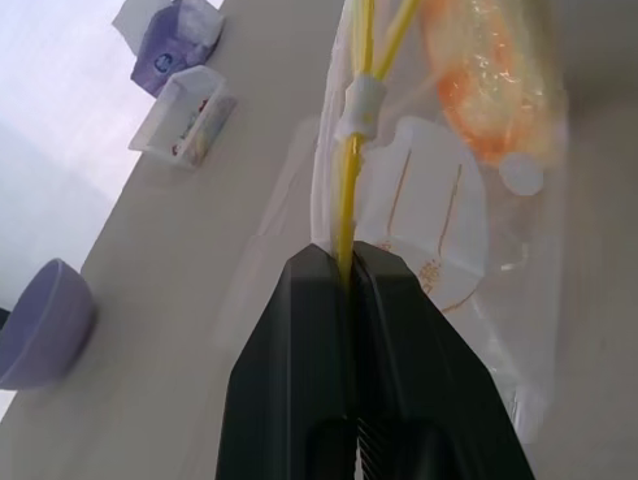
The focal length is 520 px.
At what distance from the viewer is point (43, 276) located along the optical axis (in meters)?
0.507

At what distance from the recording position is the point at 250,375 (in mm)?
66

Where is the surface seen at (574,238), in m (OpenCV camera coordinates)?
(0.090, -0.001, 0.185)

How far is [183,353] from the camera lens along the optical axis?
1.089 ft

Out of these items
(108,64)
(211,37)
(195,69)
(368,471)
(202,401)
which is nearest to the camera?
(368,471)

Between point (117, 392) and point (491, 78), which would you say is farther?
point (117, 392)

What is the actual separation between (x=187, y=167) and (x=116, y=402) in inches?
8.60

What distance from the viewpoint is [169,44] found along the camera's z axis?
2.034 feet

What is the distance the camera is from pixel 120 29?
65.9 cm

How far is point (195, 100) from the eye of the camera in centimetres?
53.0

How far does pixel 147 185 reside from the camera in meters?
0.563

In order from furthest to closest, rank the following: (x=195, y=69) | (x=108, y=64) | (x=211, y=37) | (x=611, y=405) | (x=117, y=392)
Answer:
(x=108, y=64) > (x=211, y=37) > (x=195, y=69) > (x=117, y=392) > (x=611, y=405)

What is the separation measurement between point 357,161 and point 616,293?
0.125 meters

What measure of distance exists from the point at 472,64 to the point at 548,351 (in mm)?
97

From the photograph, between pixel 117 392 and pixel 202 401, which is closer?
pixel 202 401

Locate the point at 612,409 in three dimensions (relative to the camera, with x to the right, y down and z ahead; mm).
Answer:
(86, 49, 156)

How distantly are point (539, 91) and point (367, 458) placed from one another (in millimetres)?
140

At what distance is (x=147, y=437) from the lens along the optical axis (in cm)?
31.5

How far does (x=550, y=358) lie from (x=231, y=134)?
1.148ft

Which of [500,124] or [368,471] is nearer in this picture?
[368,471]

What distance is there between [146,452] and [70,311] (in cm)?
20.1

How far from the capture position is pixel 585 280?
177mm

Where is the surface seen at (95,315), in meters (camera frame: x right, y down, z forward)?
(-0.216, 0.073, 0.485)
